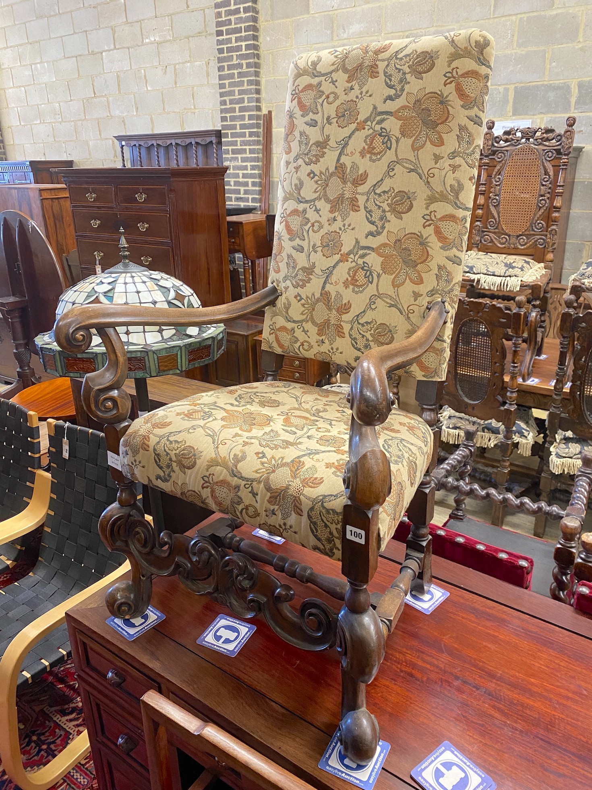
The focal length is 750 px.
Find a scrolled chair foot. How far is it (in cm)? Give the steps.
Location: (357, 673)
Endpoints: (357, 761), (359, 585)
Size in the image = √((359 − 357)² + (761 − 585)²) = 176 px
Physical size ≈ 31.5 cm
Depth = focal length × physical size ÷ size in the image = 750 × 31.5 ÷ 176 = 134.2 cm
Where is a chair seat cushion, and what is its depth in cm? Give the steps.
Location: (272, 457)
Endpoints: (121, 443), (421, 474)
Size in the image = √((421 − 121)² + (474 − 443)²) = 302 px
Physical size ≈ 60.3 cm
Depth = focal length × physical size ÷ size in the image = 750 × 60.3 ÷ 302 = 149.8 cm
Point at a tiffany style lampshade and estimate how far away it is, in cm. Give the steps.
Location: (136, 339)
Endpoints: (38, 335), (224, 331)
Size in the image = √((224 − 38)² + (335 − 331)²) = 186 px
Physical size ≈ 45.6 cm
Depth = focal length × physical size ÷ size in the image = 750 × 45.6 ÷ 186 = 183.9 cm
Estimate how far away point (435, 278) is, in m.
1.654
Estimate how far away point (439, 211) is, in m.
1.632
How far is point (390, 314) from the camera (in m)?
1.708
